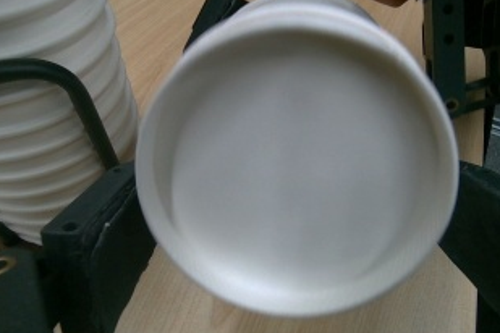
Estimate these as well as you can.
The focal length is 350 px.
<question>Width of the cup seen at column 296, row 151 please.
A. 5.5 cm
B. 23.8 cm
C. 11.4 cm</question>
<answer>A</answer>
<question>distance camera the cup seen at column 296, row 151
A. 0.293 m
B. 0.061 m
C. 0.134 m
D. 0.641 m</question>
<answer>B</answer>
